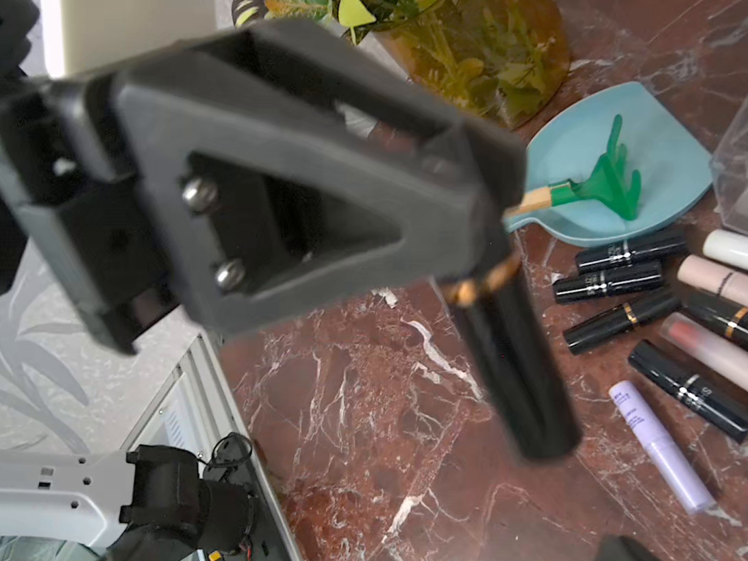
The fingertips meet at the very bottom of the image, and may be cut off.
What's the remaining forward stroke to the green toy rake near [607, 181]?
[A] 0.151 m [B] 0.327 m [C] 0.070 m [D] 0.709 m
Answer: [B] 0.327 m
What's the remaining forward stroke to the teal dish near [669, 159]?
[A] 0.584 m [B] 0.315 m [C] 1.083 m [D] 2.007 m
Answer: [B] 0.315 m
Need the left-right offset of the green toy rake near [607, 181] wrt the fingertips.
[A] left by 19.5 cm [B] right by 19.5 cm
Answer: [B] right by 19.5 cm
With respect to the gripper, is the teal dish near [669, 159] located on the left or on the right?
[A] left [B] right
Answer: [B] right
